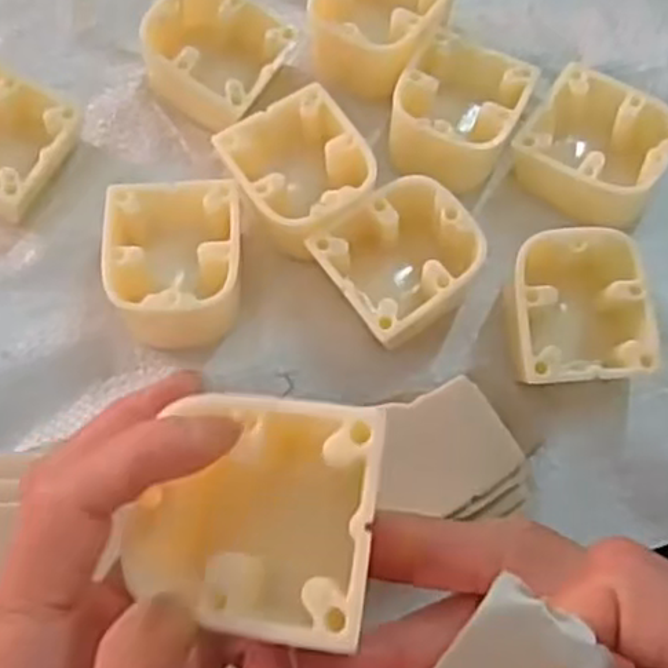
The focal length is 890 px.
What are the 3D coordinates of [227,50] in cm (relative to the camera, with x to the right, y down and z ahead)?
(-4.6, -12.6, 38.3)

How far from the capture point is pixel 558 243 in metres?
0.331

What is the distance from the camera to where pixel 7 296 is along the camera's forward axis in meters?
0.347

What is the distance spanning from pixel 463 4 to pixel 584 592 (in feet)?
1.008

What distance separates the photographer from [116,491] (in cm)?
18.9

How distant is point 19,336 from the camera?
0.341 m

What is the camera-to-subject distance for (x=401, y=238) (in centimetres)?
35.0

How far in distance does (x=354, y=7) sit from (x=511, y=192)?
0.109m

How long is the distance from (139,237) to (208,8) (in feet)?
0.347

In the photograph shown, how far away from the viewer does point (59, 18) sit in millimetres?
397

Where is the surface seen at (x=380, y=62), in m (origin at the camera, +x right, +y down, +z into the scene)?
(0.020, -0.113, 0.361)

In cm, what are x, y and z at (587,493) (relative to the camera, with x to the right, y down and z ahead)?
(9.4, 5.8, 33.4)

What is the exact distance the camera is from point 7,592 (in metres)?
0.188

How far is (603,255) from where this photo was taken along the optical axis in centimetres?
32.8

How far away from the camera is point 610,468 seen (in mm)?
337
